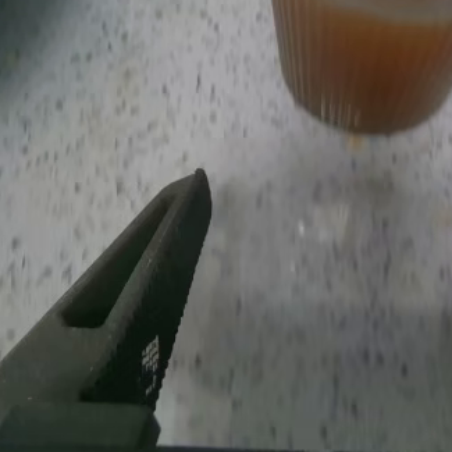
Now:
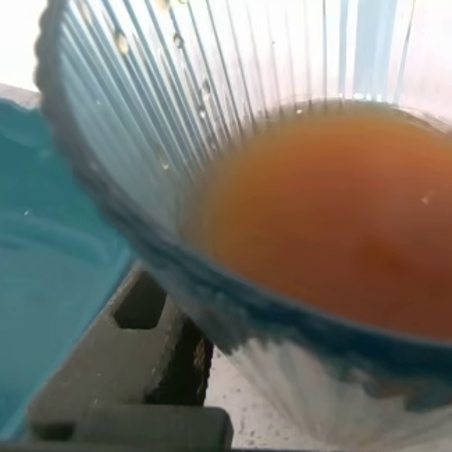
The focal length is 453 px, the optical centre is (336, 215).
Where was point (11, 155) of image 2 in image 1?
out of view
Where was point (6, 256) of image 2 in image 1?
out of view
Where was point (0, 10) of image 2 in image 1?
out of view
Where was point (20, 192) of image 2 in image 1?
out of view
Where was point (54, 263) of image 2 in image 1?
out of view
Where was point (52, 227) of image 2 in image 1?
out of view
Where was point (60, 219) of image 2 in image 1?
out of view
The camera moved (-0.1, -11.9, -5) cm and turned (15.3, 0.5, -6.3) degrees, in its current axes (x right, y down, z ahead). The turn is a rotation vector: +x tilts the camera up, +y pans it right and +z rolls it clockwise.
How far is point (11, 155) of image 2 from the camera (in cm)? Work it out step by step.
Same point in image 1: out of view, so can't triangulate
Estimated depth ≈ 25.4 cm
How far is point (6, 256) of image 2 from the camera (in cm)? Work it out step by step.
Same point in image 1: out of view, so can't triangulate
Estimated depth ≈ 26.8 cm
